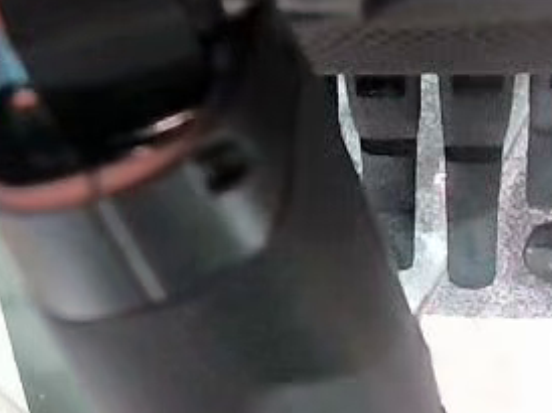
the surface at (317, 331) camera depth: 65 mm
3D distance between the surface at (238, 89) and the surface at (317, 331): 26 mm
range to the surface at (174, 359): 64 mm
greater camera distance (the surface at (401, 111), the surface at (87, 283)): the surface at (401, 111)
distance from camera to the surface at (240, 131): 56 mm
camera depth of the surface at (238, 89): 56 mm
